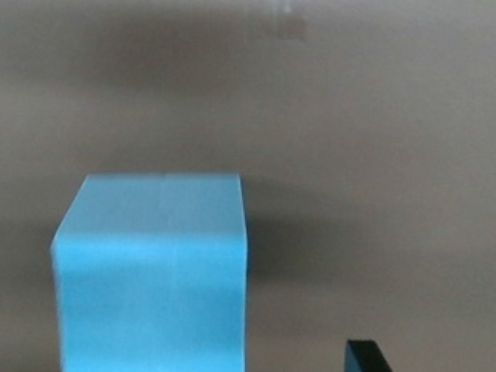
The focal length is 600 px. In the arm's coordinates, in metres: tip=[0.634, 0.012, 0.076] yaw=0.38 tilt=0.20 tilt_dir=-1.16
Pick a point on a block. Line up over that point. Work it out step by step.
Block: at (152, 293)
Spot straight below the gripper: (175, 288)
Gap right in the picture ≈ -0.007 m
Gap up in the picture ≈ -0.002 m
Picture right, in the arm's axes = (cos(yaw), sin(yaw)) = (cos(0.38), sin(0.38)) = (0.929, 0.371)
Picture up, in the arm's axes = (-sin(yaw), cos(yaw)) = (-0.371, 0.929)
Move = gap right × picture right + gap up × picture up = -0.007 × (0.929, 0.371) + (-0.002) × (-0.371, 0.929) = (-0.006, -0.004) m
Target = tip + move = (0.634, 0.012) + (-0.006, -0.004) = (0.628, 0.008) m
Distance to move = √((-0.006)² + (-0.004)²) = 0.007 m
Lined up before moving (within 0.02 m)? 0.007 < 0.02, so yes
